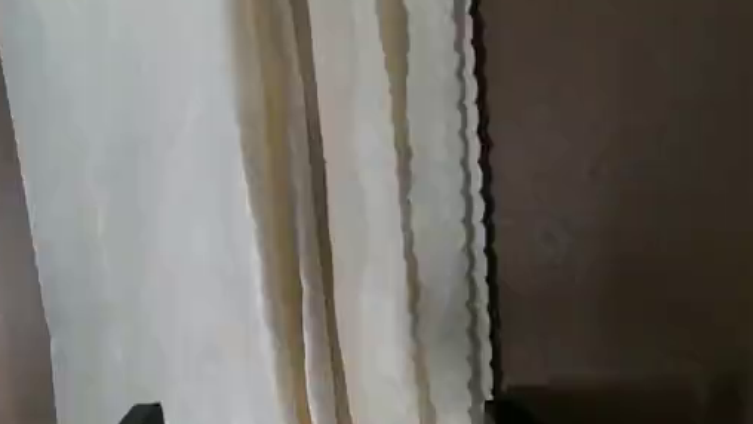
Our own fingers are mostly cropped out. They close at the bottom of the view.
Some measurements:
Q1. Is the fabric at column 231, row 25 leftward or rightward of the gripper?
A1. Left

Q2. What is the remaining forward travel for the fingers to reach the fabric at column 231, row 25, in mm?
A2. About 48 mm

